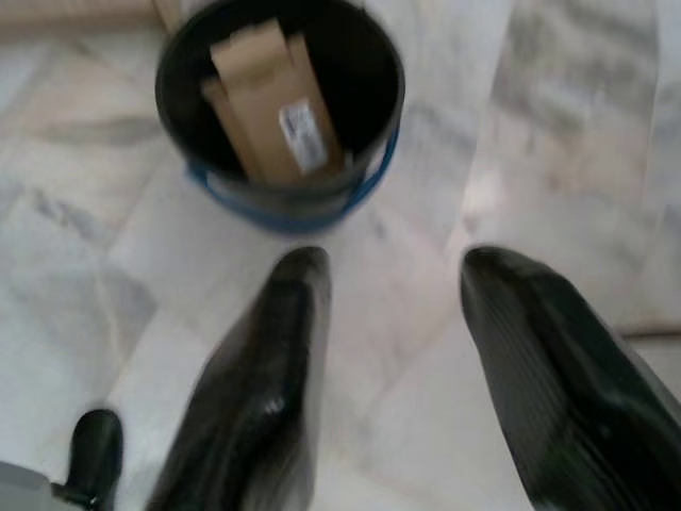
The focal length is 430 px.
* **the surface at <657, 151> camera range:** 0.835m.
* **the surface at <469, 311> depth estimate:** 0.098m.
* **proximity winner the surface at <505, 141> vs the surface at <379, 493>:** The surface at <379, 493>.
